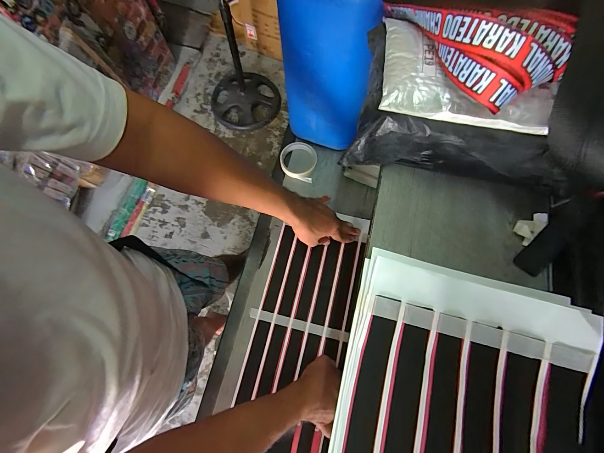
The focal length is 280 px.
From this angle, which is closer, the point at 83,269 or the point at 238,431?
the point at 83,269

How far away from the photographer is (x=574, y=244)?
30.1cm

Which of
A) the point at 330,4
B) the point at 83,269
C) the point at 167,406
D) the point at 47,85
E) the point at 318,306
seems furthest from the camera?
the point at 318,306

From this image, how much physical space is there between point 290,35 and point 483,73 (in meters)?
0.348

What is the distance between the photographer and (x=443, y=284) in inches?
11.24

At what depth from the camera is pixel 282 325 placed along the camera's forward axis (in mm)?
568

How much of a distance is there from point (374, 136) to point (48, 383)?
378 millimetres

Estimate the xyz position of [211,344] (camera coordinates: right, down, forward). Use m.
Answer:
(-0.415, 0.544, 1.289)

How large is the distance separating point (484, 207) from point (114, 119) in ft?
1.389

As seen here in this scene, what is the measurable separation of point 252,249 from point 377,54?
1.461 ft

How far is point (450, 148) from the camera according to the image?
0.310 m

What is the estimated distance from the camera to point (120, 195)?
4.854 ft

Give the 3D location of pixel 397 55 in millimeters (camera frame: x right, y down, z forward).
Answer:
(95, -169, 277)

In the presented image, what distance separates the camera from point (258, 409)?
37.0 centimetres

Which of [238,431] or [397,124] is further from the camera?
[238,431]

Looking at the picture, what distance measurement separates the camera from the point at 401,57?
275 mm

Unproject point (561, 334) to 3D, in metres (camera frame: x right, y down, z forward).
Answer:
(0.244, 0.101, 0.263)

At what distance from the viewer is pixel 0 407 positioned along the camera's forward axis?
21.1 centimetres

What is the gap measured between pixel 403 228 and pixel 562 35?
8.25 inches

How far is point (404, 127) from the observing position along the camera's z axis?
0.286 metres

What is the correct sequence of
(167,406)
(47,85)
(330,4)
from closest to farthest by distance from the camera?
(47,85) → (330,4) → (167,406)

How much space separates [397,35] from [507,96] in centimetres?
13.1

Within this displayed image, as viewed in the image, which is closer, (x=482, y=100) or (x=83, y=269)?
(x=482, y=100)
